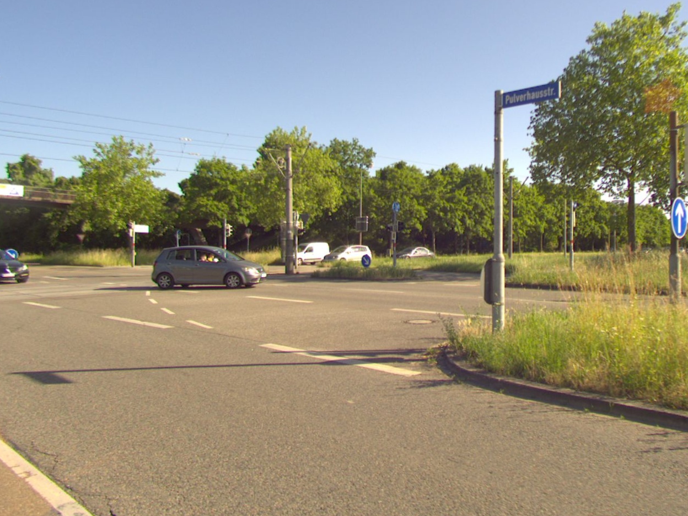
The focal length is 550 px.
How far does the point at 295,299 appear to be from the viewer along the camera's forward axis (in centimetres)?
1690

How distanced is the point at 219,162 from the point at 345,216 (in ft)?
52.2

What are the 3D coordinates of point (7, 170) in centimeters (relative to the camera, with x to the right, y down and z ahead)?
(-4764, -1229, 8412)

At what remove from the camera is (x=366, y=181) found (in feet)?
225

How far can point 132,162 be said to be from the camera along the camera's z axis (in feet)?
167

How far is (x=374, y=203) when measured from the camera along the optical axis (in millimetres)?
60630

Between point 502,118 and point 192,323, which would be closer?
point 502,118

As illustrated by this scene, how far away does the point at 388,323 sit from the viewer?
10662mm

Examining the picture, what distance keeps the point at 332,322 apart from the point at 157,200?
137 ft

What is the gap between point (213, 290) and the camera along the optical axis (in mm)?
20575

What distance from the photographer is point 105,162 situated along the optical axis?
49.3 metres

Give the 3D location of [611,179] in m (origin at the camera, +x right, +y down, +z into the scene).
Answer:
(15.94, -4.51, 31.07)

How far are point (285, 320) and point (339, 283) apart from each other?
1261 cm

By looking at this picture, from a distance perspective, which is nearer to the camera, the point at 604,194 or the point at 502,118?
the point at 502,118

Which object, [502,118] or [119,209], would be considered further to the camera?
[119,209]

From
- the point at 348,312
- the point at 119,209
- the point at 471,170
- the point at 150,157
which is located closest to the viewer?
the point at 348,312

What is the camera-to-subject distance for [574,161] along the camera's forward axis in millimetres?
26116

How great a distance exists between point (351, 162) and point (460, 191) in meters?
16.0

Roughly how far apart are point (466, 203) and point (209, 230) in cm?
3266

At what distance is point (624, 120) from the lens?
83.8 feet

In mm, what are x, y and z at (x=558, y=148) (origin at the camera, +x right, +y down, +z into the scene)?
(11335, -5638, 27819)

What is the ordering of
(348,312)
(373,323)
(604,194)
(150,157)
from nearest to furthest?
(373,323) → (348,312) → (604,194) → (150,157)

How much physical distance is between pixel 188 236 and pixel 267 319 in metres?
63.8
